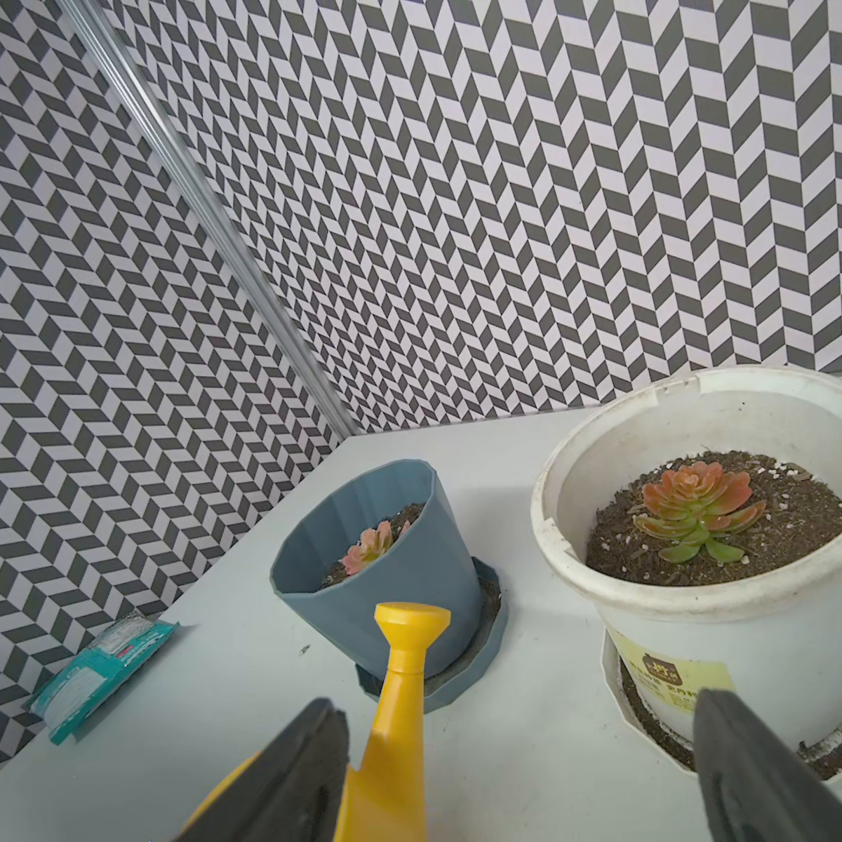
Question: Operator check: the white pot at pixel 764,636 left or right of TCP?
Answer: Right

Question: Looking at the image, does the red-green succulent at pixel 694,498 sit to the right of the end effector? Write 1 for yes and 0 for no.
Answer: 1

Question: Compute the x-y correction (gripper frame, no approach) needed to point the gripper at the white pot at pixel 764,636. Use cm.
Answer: 10.5 cm to the right, 5.6 cm down

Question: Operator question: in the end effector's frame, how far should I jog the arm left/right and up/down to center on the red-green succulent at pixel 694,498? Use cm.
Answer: 10.8 cm to the right, 5.1 cm down

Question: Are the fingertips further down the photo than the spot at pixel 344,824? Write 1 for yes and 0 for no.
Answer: 0

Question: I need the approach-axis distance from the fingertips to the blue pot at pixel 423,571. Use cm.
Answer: 18.3 cm

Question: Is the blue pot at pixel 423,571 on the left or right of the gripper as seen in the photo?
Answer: Left

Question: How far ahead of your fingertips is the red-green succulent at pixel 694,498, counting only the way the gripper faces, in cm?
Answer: 15.0 cm

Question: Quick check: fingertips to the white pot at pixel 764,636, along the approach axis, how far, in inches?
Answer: 2.7 in

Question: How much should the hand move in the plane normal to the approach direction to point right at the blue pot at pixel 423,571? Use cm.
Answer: 4.4 cm to the left, 12.9 cm down

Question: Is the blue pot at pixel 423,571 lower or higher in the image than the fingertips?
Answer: Higher

